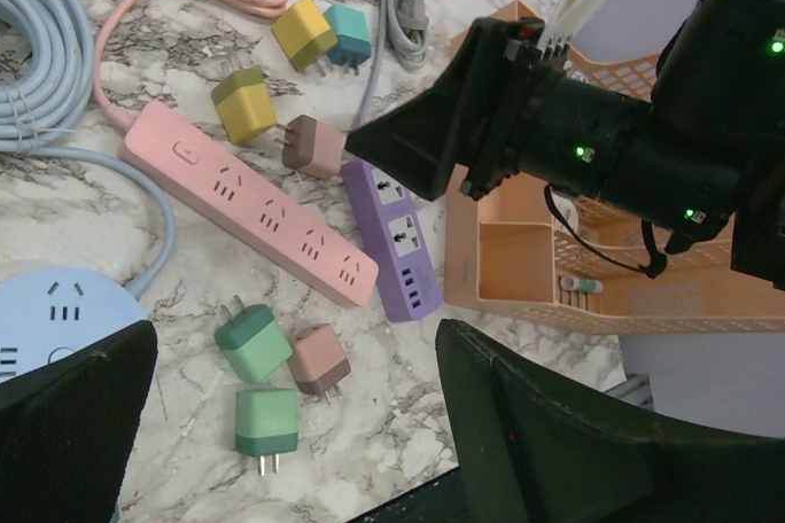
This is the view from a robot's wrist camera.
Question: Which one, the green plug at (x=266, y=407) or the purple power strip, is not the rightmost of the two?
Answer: The green plug.

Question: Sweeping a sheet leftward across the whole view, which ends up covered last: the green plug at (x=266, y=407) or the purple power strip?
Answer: The green plug.

